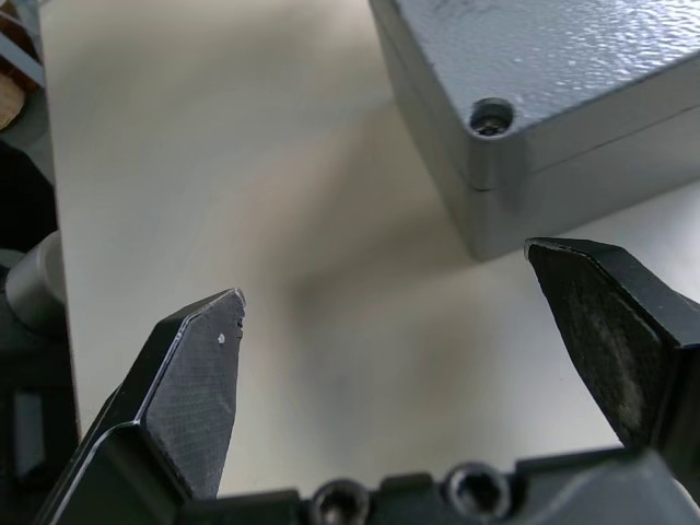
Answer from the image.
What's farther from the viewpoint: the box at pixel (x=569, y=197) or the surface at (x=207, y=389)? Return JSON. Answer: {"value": "box at pixel (x=569, y=197)"}
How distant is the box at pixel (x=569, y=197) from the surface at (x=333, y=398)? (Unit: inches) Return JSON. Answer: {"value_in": 3}
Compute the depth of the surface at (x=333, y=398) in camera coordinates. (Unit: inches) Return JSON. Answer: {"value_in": 4}
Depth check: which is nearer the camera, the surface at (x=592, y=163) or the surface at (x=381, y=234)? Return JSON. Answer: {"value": "surface at (x=592, y=163)"}
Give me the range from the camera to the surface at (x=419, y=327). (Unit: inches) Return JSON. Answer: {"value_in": 5}
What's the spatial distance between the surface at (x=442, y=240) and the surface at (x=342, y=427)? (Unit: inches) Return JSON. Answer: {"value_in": 2}
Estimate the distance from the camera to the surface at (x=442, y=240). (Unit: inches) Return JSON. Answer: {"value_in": 5}
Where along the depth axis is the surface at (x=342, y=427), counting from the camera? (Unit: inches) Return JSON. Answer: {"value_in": 4}
